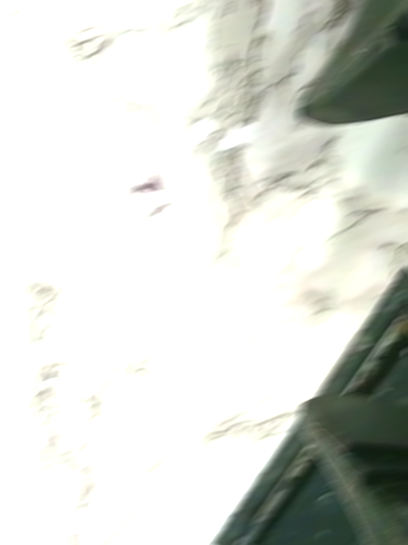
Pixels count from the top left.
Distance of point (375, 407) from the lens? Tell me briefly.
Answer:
It's roughly 13.8 centimetres from the lens.
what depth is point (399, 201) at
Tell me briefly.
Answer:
Roughly 19.8 centimetres.
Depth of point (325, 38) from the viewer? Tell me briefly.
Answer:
Around 16.9 centimetres.
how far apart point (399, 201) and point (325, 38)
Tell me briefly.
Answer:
Roughly 6.0 centimetres.
